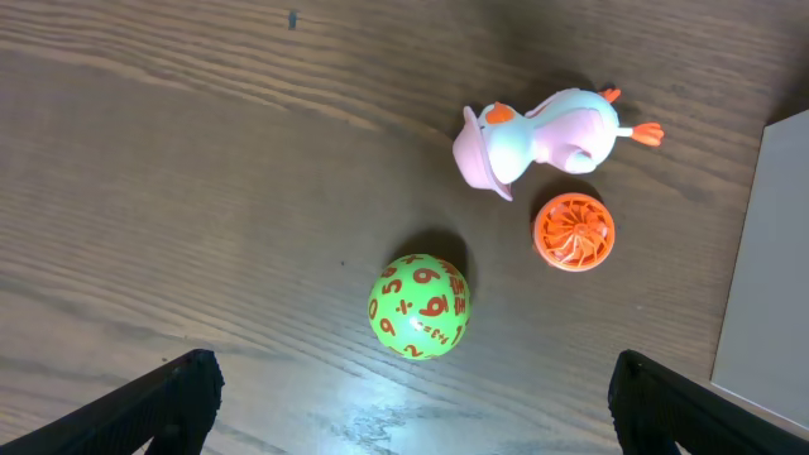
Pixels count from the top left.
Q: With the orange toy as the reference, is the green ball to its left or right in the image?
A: left
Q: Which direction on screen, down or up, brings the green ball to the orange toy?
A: up
